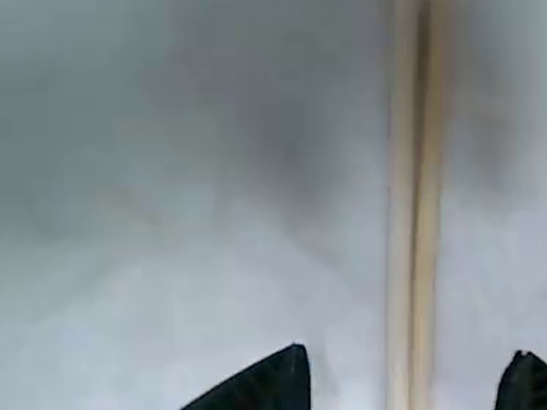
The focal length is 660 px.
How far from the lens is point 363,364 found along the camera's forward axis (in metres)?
0.162

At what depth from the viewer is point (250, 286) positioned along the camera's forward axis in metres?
0.159

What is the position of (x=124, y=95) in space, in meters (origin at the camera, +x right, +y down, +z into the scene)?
(-0.033, -0.024, 0.154)

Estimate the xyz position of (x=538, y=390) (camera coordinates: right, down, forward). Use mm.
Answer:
(45, 31, 106)

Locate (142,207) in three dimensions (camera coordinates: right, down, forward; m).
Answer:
(-0.030, 0.001, 0.157)

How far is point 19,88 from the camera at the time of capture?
15.3 cm

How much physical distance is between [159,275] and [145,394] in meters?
0.030

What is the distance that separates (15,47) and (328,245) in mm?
81

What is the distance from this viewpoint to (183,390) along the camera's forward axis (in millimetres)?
161

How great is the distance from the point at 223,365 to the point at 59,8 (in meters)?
0.088

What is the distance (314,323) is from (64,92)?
0.254 feet

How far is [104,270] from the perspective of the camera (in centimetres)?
15.8

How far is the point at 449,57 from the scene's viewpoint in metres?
0.154

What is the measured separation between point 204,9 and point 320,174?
44 mm

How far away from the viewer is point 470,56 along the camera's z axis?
0.506 feet

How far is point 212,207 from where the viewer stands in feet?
0.515

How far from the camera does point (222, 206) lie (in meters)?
0.157
